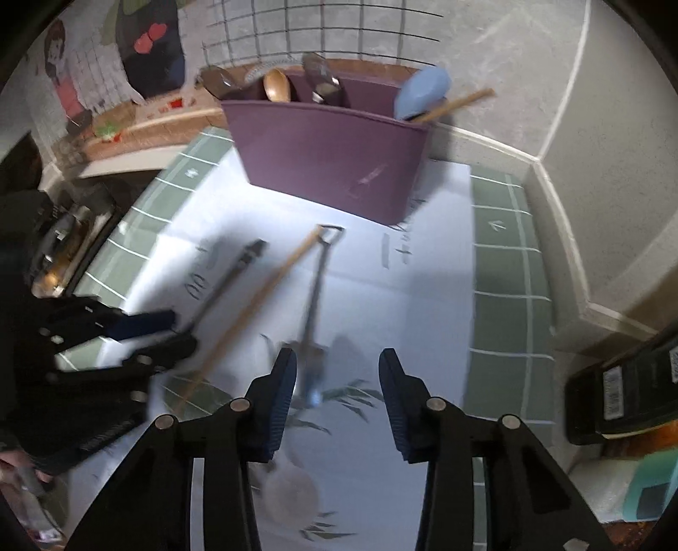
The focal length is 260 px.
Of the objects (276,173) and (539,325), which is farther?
(276,173)

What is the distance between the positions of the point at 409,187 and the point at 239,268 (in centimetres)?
15.2

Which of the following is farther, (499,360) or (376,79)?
(376,79)

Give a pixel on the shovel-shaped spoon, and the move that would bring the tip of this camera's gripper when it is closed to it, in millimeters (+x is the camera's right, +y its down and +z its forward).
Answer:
(314,314), offset (-18, -17, 56)

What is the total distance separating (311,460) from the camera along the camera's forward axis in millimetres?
137

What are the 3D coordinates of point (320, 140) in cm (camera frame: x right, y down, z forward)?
(-1.3, -11.2, 17.6)

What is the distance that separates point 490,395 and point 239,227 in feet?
0.819

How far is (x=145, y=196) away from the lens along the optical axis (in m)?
0.238

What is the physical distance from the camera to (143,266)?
208 millimetres

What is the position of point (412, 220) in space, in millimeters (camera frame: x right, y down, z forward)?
(69, -63, 231)

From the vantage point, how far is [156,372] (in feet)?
0.408

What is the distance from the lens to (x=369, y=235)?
0.728 ft

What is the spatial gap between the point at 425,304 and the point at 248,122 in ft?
0.692

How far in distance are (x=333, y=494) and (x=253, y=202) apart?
26.0 centimetres

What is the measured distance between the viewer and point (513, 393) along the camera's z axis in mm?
140

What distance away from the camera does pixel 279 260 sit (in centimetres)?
20.9

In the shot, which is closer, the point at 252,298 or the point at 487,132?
the point at 252,298

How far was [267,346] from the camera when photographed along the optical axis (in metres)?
0.174
